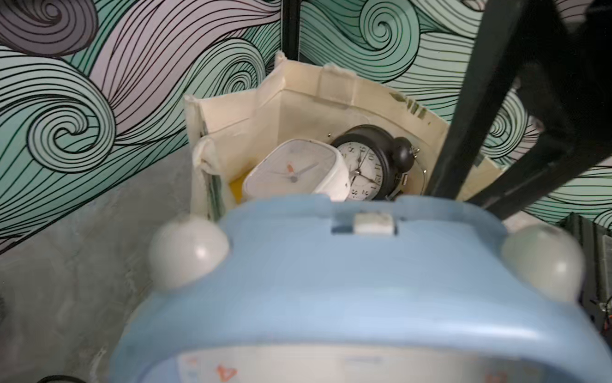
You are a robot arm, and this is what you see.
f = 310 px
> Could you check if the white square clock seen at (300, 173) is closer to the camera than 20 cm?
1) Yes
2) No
2
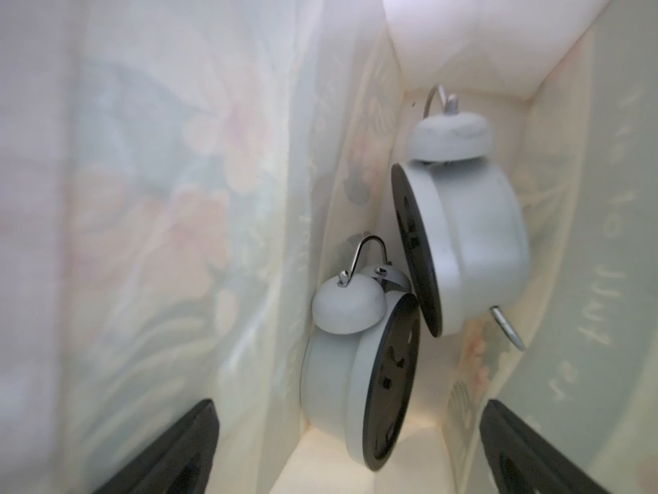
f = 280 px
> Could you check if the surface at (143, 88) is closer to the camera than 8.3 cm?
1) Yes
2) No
1
